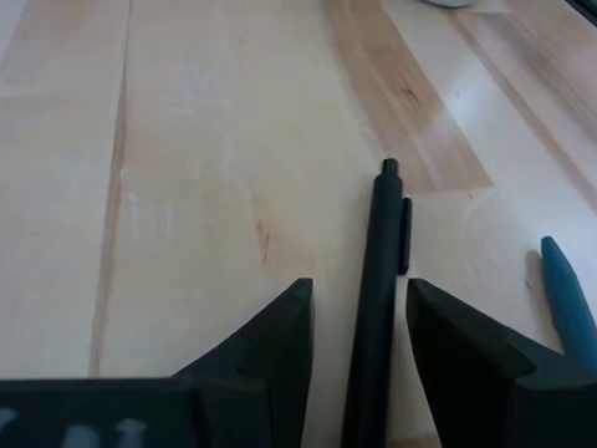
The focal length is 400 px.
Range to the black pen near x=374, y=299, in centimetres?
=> 10.8 centimetres
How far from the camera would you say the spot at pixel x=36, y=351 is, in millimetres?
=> 101 millimetres
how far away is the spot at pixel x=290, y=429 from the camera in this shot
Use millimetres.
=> 73 millimetres
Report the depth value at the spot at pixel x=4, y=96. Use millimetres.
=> 151 millimetres
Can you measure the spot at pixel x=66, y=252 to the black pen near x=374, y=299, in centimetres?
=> 8.8 centimetres
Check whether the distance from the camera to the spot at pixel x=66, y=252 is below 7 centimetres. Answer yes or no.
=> No
